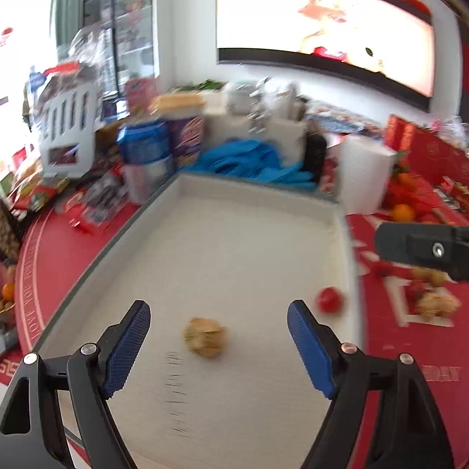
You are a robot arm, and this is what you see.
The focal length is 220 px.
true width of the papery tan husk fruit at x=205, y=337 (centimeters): 2.8
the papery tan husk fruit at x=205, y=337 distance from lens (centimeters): 13.2
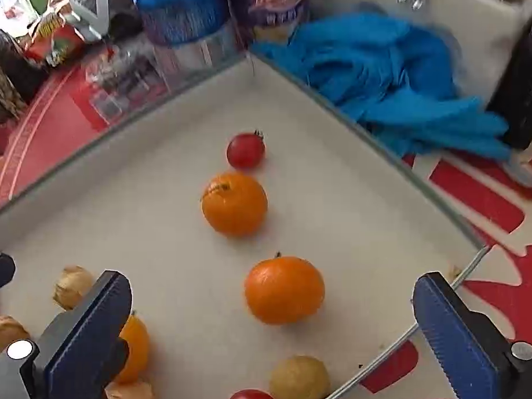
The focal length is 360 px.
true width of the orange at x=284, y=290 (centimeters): 3.6
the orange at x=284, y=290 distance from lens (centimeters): 14.7
